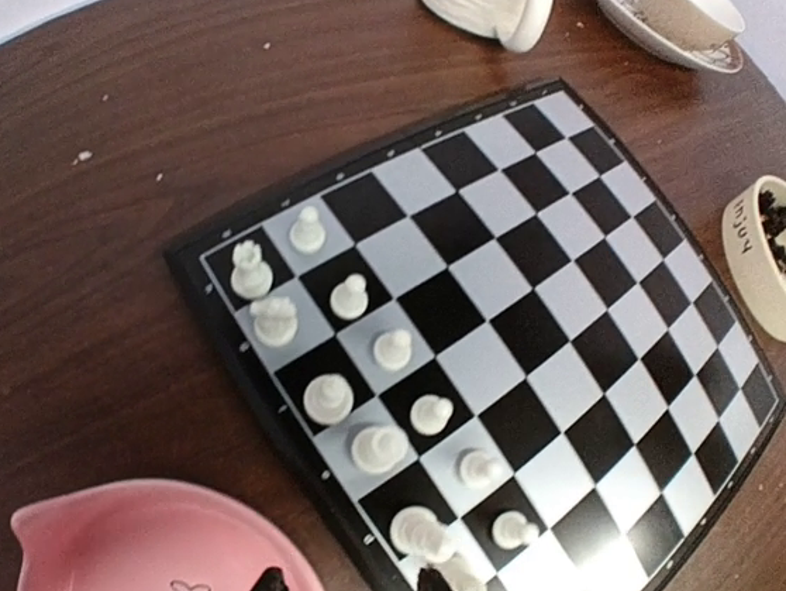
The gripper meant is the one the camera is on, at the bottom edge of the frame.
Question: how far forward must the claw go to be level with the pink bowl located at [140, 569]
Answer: Still 2.2 inches.

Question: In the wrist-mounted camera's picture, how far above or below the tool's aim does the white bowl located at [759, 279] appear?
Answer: Looks like 1.1 inches up.

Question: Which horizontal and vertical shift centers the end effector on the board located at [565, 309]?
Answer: Move 4.2 inches to the right and 0.5 inches up to align with the board located at [565, 309].

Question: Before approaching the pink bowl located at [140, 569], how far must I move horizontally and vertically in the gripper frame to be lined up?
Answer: To center the pink bowl located at [140, 569] on the tool axis, the gripper moves 3.6 inches to the left and 2.9 inches down.

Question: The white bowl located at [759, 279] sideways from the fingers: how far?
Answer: Just about 11.1 inches to the right.

